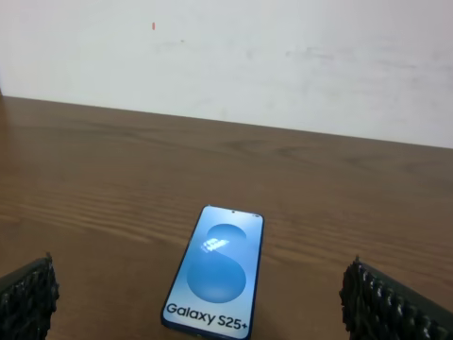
Operator: Give the two-axis move, ignoring depth, that centers the gripper on the phone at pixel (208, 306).
Robot: 0.2 inches to the right and 5.8 inches down.
Operator: Robot self-check: advance 8.6 inches in gripper direction; still short of the phone? Yes or no?
Robot: no
